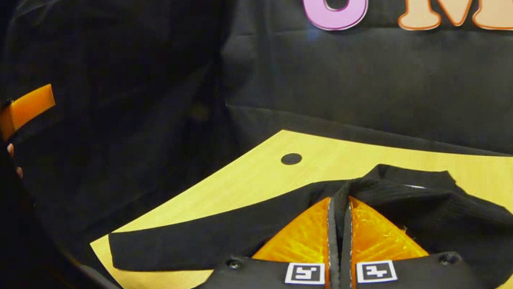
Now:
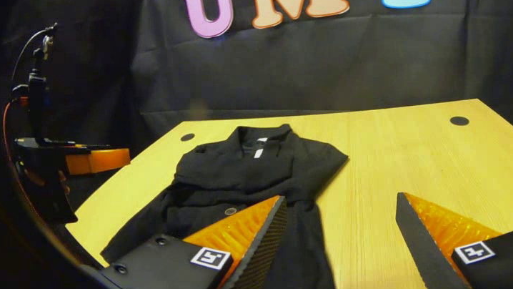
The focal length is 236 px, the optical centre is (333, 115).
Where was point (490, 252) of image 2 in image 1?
on the gripper
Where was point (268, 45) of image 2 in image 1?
[413, 53]
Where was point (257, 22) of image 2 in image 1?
[405, 21]
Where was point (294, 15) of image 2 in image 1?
[457, 20]
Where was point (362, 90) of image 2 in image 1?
out of view
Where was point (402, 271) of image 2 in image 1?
out of view
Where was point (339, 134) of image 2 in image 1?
[510, 197]
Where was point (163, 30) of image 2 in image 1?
[267, 13]
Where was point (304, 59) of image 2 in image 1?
[463, 80]
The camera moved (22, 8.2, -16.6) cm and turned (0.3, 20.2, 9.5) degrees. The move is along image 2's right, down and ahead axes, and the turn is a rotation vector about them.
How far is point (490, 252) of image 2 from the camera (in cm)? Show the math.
Same point in image 1: it moves with the camera, so can't triangulate
Estimated depth: about 6.1 cm
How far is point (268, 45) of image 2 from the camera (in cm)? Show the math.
Same point in image 1: (413, 53)
Lens distortion: too large to triangulate
Estimated depth: about 81.9 cm
